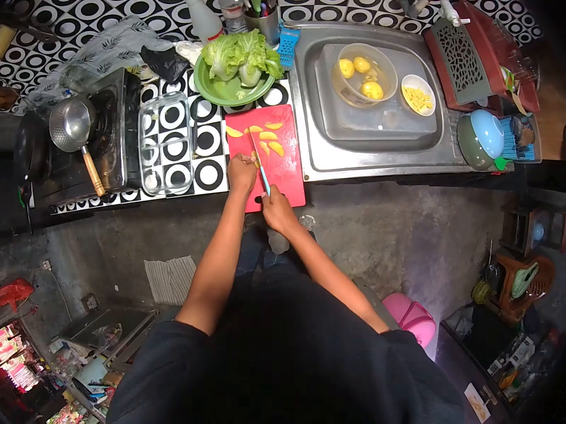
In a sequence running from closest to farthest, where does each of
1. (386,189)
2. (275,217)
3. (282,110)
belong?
(275,217), (282,110), (386,189)

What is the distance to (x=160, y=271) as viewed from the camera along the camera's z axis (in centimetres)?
146.8

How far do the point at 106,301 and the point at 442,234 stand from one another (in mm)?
3173

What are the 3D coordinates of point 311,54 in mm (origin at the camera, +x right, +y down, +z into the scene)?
(102, -479, 537)

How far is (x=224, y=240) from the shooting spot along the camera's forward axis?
395 mm

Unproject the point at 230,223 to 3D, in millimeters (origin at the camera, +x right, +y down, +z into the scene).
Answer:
(-102, 23, 416)

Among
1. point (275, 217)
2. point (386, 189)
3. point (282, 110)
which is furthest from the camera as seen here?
point (386, 189)

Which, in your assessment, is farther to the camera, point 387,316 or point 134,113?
point 387,316

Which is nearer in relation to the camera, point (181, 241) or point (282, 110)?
point (282, 110)

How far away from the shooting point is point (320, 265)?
0.409m

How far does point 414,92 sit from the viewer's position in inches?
18.20

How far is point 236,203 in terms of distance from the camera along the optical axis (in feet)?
1.449

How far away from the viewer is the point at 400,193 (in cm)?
142.1

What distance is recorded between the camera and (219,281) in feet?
1.159

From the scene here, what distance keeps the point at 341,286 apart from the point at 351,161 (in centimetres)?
33.3

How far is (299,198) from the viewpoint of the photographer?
57.7cm

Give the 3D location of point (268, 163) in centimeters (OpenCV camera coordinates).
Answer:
(-3.8, -12.9, 56.7)

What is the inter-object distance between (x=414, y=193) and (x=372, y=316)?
1.389 m

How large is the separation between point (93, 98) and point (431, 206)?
205.9 centimetres

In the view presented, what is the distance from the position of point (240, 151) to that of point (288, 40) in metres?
0.364

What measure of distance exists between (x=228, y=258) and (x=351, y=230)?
121.0 centimetres

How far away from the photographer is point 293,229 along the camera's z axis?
45.2cm
